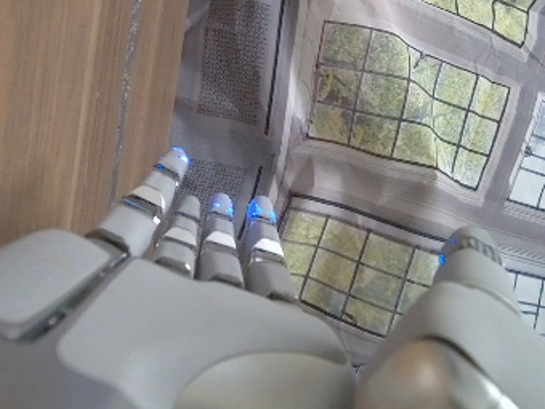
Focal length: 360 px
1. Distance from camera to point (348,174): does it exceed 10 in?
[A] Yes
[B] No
[A]
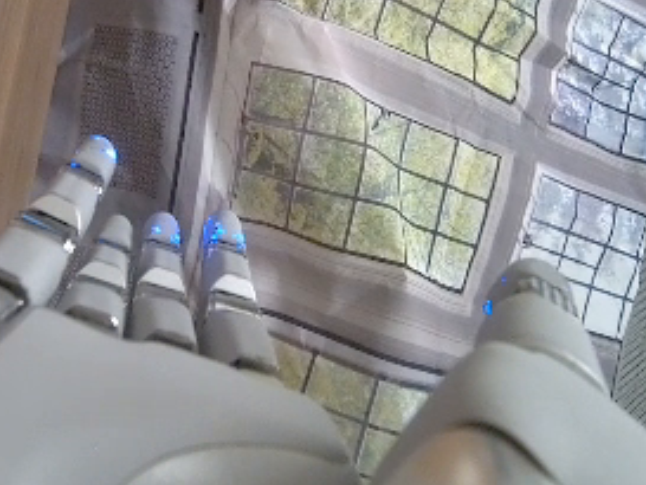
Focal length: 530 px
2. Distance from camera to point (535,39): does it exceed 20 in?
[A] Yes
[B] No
[A]
